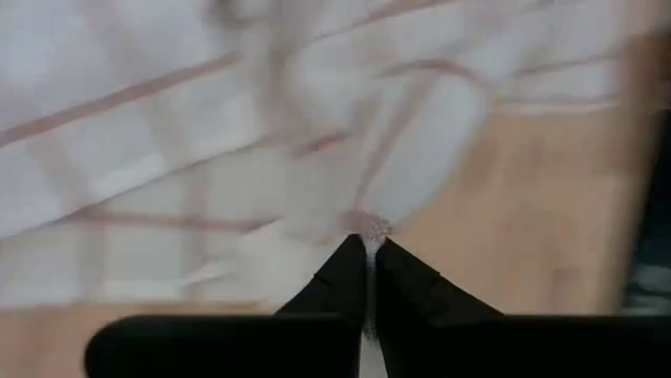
distance from camera to the point at x=582, y=209 ... 12.2 in
the point at x=577, y=64 / the point at x=517, y=137 distance ... 3.4 in
d(the point at x=582, y=209, the point at x=311, y=66) ... 10.8 in
closest between the point at x=311, y=66 and the point at x=577, y=64 ... the point at x=311, y=66
distance from camera to the point at x=363, y=121 ... 9.6 in
the point at x=338, y=151 observed depth ... 9.5 in
